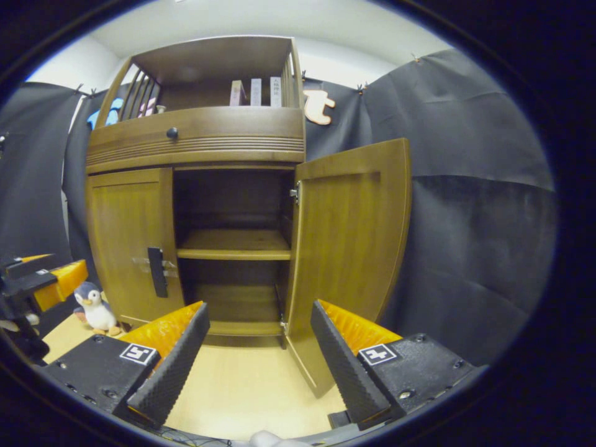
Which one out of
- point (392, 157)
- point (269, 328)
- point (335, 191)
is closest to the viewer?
point (392, 157)

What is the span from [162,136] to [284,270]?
495 millimetres

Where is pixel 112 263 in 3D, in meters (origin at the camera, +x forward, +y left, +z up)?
(0.280, 0.399, -0.100)

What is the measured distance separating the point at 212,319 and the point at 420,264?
82.2cm

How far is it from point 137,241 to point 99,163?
0.27 m

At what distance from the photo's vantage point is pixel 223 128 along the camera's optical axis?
343 mm

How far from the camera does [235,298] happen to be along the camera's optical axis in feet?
2.14

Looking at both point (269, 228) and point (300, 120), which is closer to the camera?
point (300, 120)

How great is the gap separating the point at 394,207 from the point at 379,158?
0.173 feet

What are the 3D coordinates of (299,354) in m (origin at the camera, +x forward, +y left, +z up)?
(0.377, -0.022, -0.350)

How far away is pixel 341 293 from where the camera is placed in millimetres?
234

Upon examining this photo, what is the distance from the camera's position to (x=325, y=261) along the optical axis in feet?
0.94

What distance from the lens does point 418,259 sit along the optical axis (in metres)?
0.72

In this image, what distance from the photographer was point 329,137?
901mm

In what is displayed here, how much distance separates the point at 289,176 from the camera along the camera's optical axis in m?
0.47

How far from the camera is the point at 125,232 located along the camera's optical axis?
0.28 meters

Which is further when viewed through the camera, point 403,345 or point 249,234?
point 249,234

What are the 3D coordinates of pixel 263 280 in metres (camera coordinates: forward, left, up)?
(0.786, 0.138, -0.270)

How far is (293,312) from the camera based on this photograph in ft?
1.36

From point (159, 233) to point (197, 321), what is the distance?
0.28m

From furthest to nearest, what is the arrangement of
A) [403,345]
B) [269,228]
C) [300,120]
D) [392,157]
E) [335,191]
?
1. [269,228]
2. [300,120]
3. [335,191]
4. [392,157]
5. [403,345]

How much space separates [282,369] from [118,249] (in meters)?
0.53

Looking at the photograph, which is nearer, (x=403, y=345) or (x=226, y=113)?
(x=403, y=345)
